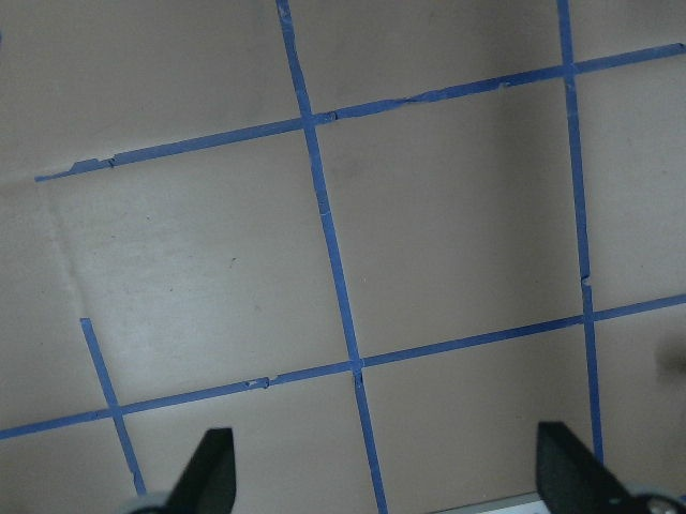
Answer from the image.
**From where the camera sits, does the point at (503,448) lie nearer than the point at (78,85)? Yes or no?**
No

**From where the camera sits, does the point at (389,74) lie nearer than the point at (657,334)? Yes or no?**
Yes

**From where this photo was taken, how far away is the point at (584,94)? Report lengths in centimeters. Number only.**
45.1

